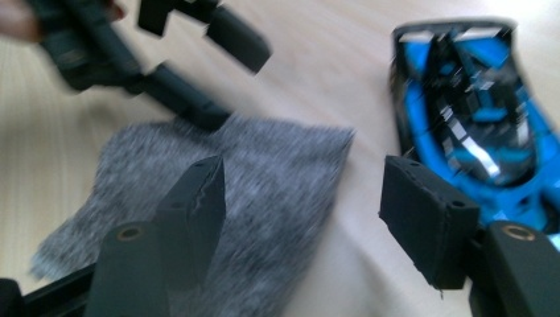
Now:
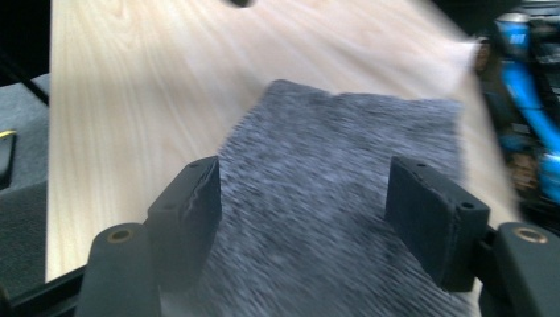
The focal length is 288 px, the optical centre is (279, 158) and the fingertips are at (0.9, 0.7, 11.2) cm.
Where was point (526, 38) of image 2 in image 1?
[425, 60]
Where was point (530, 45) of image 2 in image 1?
[427, 67]
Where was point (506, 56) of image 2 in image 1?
[408, 78]
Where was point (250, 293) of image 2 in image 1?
out of view
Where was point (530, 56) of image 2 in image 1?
[426, 78]
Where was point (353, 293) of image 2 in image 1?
out of view
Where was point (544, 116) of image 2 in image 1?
[432, 143]
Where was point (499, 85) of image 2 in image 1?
[401, 108]
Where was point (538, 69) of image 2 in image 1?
[431, 93]
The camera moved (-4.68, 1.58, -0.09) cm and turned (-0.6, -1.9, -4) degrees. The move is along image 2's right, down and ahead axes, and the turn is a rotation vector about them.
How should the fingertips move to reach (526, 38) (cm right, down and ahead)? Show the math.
Match in image 1: (425, 60)
Lens distortion: small
Without the rotation = (425, 60) rotated by (0.6, 1.9, 4) degrees = (445, 66)
Shift in x = 445 - 526 = -81 px
Pixels from centre = 445 - 279 = 166 px
Depth = (focal length * move right - pixels from centre * move ahead) / shift = (288 * (-4.68) - 166 * (-0.09)) / (-81) = (-1347.84 - (-14.94)) / (-81) = -1332.9 / (-81) = 16.5 cm
Right of the camera ~ 14.3 cm
Down from the camera ~ -6.9 cm
From the fingertips = (right, down, depth) - fingertips = (14.3, -6.9, 16.5) - (0.9, 0.7, 11.2) = (13.4, -7.6, 5.3) cm
Would the fingertips close on that exact spot? no
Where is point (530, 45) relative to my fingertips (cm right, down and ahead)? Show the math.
Match in image 1: (427, 67)
Lens distortion: small
Without the rotation = (427, 67) rotated by (0.6, 1.9, 4) degrees = (446, 73)
Shift in x = 446 - 530 = -84 px
Pixels from centre = 446 - 279 = 167 px
Depth = (focal length * move right - pixels from centre * move ahead) / shift = (288 * (-4.68) - 167 * (-0.09)) / (-84) = (-1347.84 - (-15.03)) / (-84) = -1332.81 / (-84) = 15.9 cm
Right of the camera ~ 14.0 cm
Down from the camera ~ -6.3 cm
From the fingertips = (right, down, depth) - fingertips = (14.0, -6.3, 15.9) - (0.9, 0.7, 11.2) = (13.1, -7.0, 4.7) cm
Would the fingertips close on that exact spot? no
